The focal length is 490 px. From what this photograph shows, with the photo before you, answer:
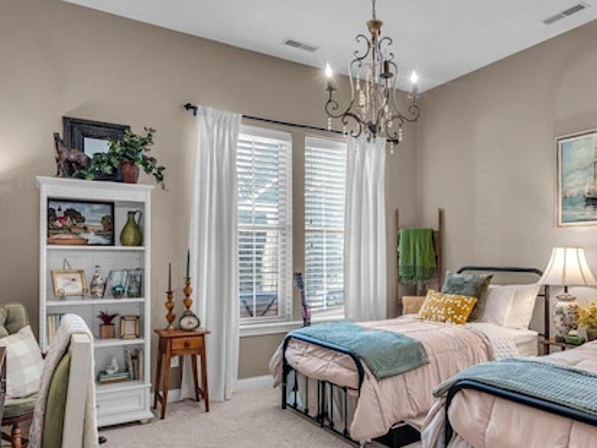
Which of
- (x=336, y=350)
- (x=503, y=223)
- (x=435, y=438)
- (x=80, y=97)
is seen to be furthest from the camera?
(x=503, y=223)

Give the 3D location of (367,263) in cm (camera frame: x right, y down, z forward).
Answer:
(74, 43, 515)

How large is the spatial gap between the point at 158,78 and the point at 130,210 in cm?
118

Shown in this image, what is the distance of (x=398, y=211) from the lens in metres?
5.54

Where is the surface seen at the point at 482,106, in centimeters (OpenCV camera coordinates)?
(187, -119, 499)

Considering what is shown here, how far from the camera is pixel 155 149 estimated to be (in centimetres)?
425

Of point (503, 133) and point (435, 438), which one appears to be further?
point (503, 133)

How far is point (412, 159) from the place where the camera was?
5.72 meters

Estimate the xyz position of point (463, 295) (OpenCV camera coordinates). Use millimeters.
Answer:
(1440, 626, 4184)

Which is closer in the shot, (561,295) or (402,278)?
(561,295)

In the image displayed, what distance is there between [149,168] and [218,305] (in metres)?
1.32

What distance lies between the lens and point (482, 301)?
13.6ft

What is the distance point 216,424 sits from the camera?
11.9ft

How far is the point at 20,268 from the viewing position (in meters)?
3.66

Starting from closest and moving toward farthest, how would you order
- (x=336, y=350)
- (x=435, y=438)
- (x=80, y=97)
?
(x=435, y=438) → (x=336, y=350) → (x=80, y=97)

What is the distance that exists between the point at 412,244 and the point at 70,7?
3.72 meters

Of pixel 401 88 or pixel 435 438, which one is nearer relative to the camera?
pixel 435 438

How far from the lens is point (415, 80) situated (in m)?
2.86

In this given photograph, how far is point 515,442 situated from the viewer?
202 cm

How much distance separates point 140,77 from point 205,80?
1.86ft

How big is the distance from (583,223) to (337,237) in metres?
2.31

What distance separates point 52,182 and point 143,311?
1.11 m

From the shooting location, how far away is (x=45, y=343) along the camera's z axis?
3.39 metres
